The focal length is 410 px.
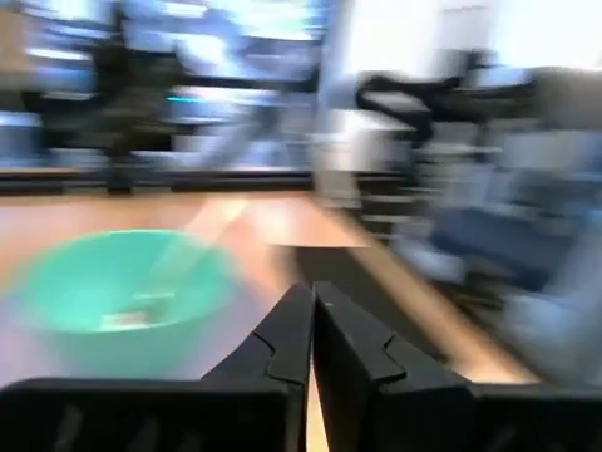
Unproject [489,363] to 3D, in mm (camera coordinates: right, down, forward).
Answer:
(175, 128, 386)

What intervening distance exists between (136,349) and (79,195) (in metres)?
0.492

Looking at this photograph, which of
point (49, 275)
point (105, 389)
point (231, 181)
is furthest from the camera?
point (231, 181)

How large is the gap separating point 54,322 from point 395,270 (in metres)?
0.399

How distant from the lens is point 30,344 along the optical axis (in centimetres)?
31.8

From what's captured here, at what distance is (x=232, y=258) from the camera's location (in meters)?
0.515

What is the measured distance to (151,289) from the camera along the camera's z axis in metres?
0.370

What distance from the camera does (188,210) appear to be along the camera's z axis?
65.1 cm

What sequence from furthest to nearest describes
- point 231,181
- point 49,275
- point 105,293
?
1. point 231,181
2. point 105,293
3. point 49,275

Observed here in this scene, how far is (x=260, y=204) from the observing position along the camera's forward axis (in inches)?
28.33

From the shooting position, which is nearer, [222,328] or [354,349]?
[354,349]

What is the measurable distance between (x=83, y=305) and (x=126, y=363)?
109 mm

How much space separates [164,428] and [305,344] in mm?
38

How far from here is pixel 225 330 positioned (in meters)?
0.374

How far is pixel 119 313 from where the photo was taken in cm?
35.3

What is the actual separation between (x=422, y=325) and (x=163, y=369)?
0.869ft

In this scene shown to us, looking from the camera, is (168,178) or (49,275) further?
(168,178)

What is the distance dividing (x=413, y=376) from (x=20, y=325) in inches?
15.20

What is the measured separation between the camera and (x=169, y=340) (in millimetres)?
271

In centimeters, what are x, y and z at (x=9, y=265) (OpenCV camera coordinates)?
(-32.6, 4.4, 43.0)

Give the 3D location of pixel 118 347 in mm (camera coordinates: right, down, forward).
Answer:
(-115, 76, 247)

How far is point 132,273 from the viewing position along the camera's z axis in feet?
1.204

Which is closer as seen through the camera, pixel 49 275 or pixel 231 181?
pixel 49 275
